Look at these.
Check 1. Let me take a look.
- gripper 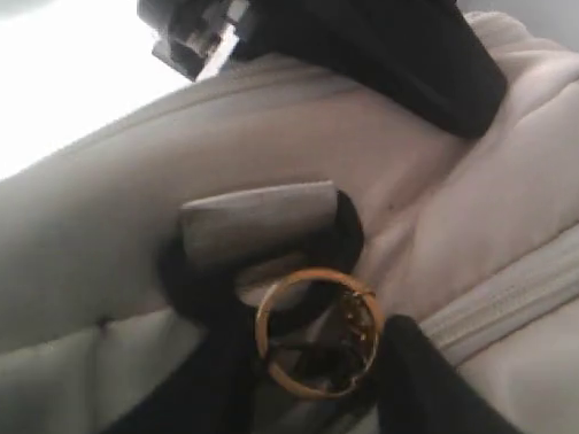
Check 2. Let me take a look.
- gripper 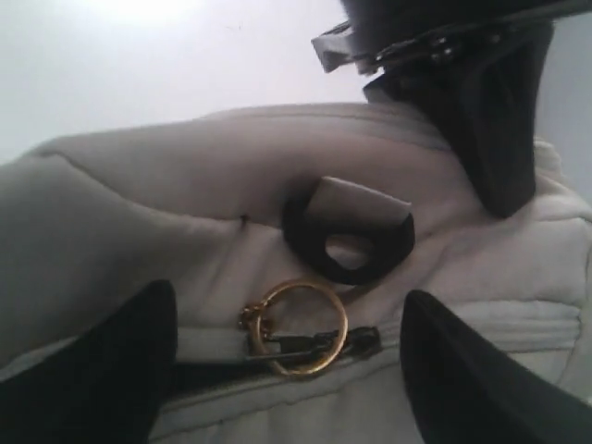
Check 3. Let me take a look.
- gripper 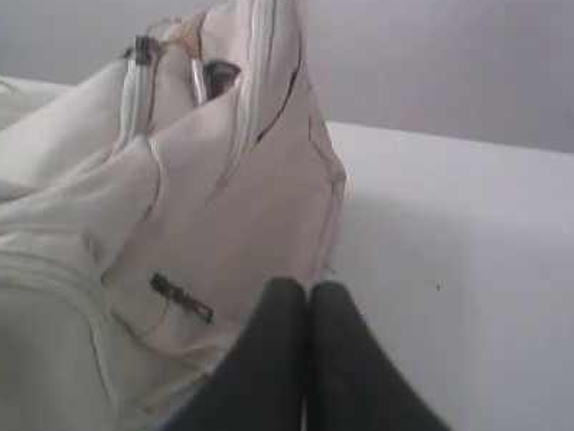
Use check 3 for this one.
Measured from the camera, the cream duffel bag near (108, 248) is 29.4 centimetres away.
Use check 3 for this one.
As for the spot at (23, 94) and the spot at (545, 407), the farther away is the spot at (23, 94).
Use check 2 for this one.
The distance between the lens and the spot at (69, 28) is 34.5 centimetres.
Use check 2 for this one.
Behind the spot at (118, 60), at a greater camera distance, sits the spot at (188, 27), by 5.7 centimetres.
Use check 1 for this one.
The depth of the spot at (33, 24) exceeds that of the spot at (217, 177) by 35.4 centimetres.
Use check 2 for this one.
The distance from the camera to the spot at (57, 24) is 34.1 centimetres.
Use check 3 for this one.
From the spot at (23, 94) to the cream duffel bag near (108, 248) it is 31.1 centimetres.
